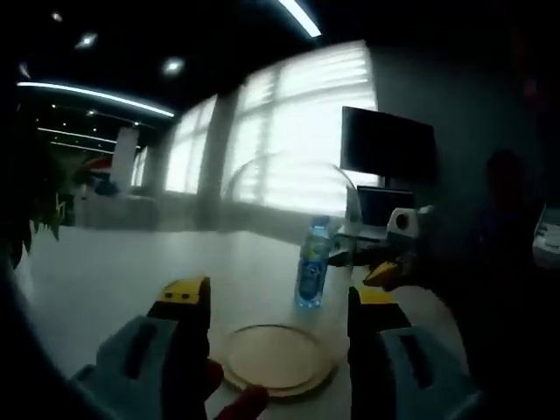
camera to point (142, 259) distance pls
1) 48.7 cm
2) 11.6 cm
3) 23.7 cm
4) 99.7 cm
1
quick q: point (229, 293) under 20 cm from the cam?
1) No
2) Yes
1
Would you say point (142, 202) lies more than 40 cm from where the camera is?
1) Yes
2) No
1
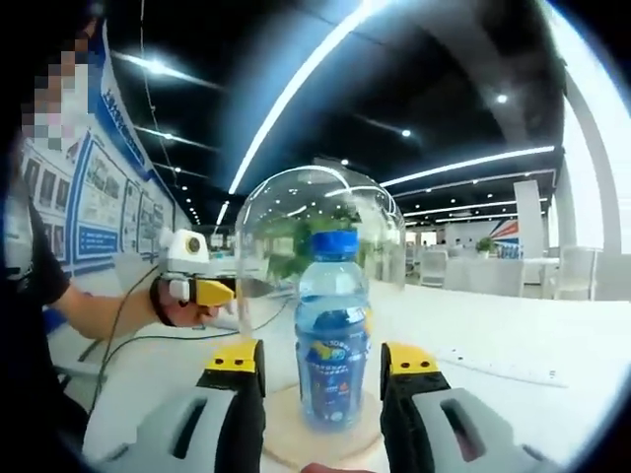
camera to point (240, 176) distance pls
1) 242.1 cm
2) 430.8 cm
2
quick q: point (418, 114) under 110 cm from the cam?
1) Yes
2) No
2
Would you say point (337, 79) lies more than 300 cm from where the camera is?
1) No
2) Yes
1
